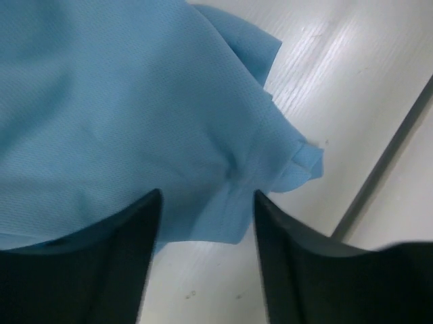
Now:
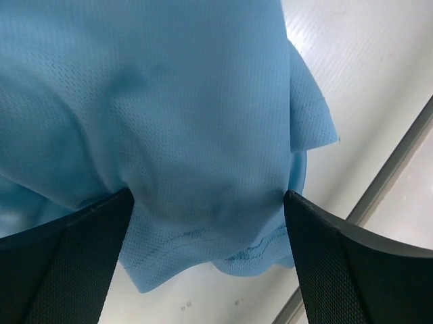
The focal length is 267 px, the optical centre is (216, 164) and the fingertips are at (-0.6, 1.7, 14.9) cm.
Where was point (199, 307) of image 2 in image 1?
[203, 297]
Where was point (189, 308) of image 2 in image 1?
[194, 298]
